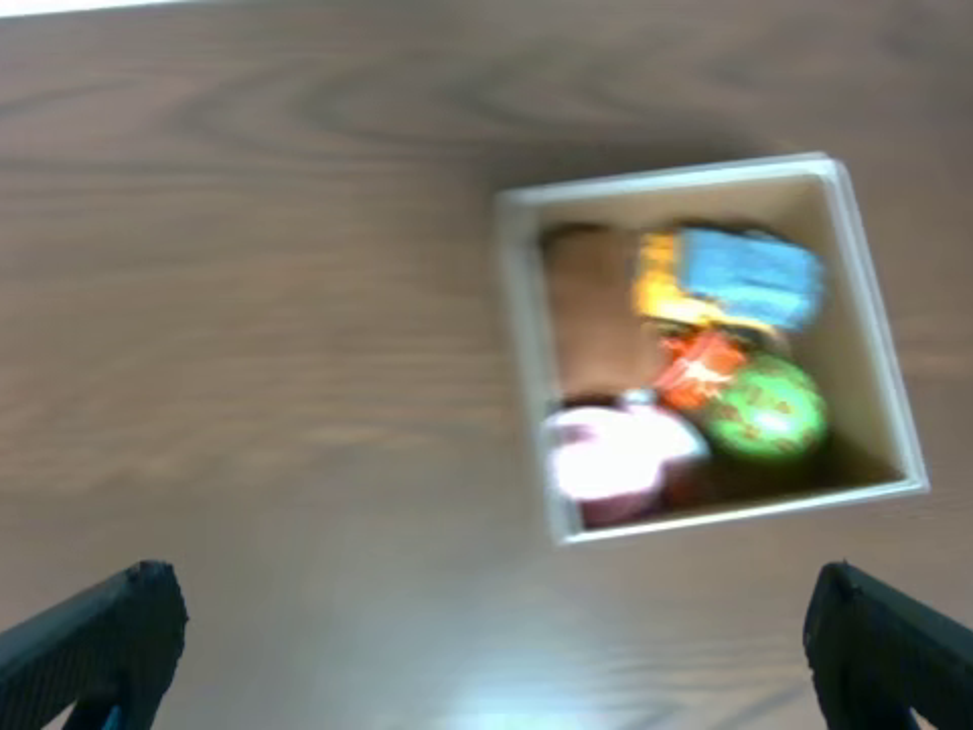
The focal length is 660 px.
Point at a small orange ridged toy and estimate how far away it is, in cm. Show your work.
Location: (706, 353)
Edges: (658, 399), (723, 334)
Size in pixels = √((723 − 658)² + (399 − 334)²) = 92 px
Physical size ≈ 5.5 cm
Depth = focal length × physical size ÷ size in pixels = 660 × 5.5 ÷ 92 = 39.5 cm
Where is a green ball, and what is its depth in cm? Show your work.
Location: (765, 422)
Edges: (733, 453), (809, 377)
Size in pixels = √((809 − 733)² + (453 − 377)²) = 107 px
Physical size ≈ 6.4 cm
Depth = focal length × physical size ÷ size in pixels = 660 × 6.4 ÷ 107 = 39.5 cm
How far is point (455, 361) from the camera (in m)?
0.444
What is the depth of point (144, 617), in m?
0.089
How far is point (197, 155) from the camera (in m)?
0.470
